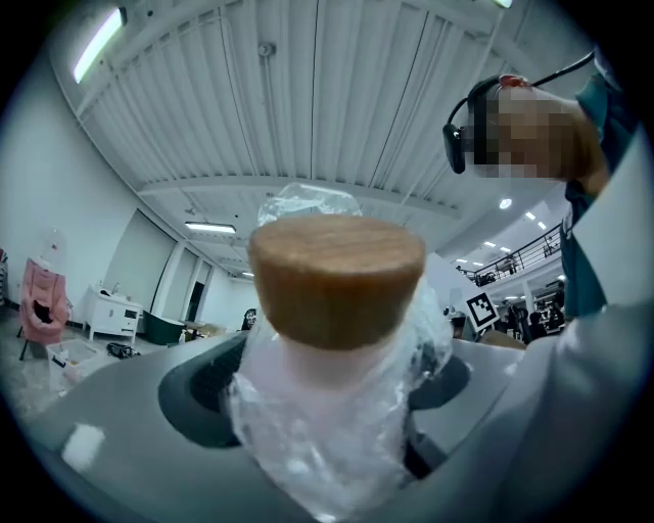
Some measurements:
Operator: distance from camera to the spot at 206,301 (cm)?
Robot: 454 cm
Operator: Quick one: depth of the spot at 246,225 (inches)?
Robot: 116 in
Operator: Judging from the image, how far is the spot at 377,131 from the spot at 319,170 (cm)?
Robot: 78 cm
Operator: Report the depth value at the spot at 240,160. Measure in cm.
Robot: 160 cm
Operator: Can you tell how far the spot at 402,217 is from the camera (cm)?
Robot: 225 cm
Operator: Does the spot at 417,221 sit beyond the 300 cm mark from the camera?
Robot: no
